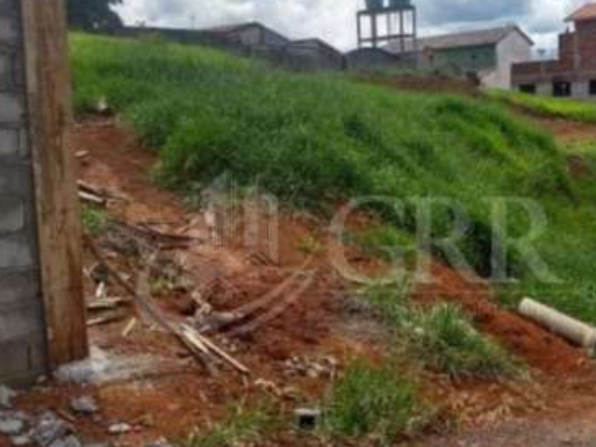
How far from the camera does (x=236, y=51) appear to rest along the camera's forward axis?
63.4ft

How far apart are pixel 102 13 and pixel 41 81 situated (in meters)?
27.0

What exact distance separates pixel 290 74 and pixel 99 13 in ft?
63.3

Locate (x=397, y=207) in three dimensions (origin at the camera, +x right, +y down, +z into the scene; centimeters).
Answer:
(98, -16, 869)

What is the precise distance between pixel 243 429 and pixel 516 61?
40262 millimetres

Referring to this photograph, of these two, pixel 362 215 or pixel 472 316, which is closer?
pixel 472 316

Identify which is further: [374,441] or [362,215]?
[362,215]

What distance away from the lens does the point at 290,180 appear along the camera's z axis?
8.25m

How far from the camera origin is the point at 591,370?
690cm

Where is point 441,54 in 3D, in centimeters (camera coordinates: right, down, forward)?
(670, -787, 4109)

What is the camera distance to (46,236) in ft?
16.1

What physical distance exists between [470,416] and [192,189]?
11.3 ft

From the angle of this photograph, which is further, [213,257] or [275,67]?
[275,67]

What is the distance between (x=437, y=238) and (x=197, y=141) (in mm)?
2506

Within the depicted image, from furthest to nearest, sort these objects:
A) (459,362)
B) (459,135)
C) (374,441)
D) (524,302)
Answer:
(459,135), (524,302), (459,362), (374,441)

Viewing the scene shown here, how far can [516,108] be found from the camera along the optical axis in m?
24.4

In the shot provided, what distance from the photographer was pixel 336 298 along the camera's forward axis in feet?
22.5

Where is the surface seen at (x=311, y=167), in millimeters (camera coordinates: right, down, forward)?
(138, -532, 8492)

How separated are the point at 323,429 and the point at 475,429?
3.57ft

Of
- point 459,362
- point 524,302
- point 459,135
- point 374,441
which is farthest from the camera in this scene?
point 459,135

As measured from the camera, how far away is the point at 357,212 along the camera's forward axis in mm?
8552

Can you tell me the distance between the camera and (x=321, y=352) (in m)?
5.99

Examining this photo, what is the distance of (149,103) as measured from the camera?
30.4 ft
